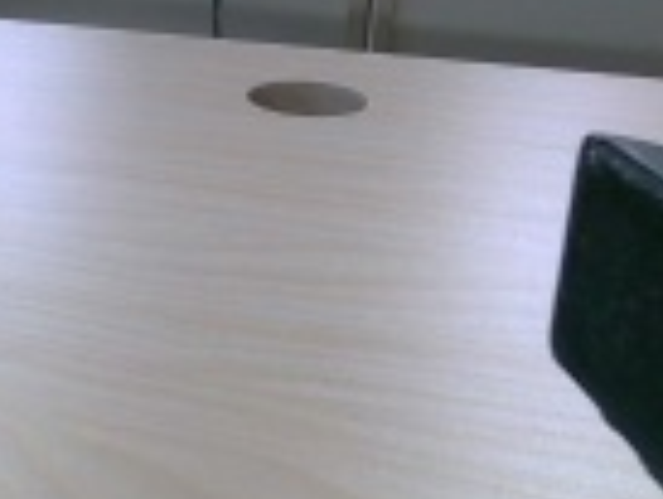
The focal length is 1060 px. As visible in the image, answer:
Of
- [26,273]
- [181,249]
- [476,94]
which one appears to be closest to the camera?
[26,273]

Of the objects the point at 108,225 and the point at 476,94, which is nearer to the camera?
the point at 108,225

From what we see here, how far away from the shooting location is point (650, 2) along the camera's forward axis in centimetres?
145.8

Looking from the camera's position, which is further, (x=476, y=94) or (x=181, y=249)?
(x=476, y=94)

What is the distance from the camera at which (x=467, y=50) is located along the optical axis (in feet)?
4.94

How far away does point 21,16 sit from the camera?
60.03 inches

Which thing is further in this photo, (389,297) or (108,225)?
(108,225)

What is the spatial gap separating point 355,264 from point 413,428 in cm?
7.9

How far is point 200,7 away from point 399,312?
4.178 feet

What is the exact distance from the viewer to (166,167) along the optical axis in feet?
1.21

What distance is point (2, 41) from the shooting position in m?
0.50

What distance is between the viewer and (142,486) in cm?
21.2

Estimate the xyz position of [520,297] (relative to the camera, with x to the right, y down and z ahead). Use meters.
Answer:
(0.048, 0.012, 0.303)

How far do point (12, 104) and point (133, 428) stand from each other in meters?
0.23

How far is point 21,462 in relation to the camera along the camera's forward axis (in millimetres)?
213

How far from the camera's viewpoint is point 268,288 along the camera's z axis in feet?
0.96

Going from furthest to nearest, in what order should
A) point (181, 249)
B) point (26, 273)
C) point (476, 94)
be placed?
point (476, 94) > point (181, 249) > point (26, 273)

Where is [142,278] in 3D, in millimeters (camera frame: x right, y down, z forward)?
(-52, 8, 291)

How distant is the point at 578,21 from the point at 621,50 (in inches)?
2.64

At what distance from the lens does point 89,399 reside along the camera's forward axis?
235mm

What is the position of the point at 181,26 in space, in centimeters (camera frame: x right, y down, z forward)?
(-21.4, -32.2, 150.7)

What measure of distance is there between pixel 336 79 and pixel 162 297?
0.22m

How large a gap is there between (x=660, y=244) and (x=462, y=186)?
284mm
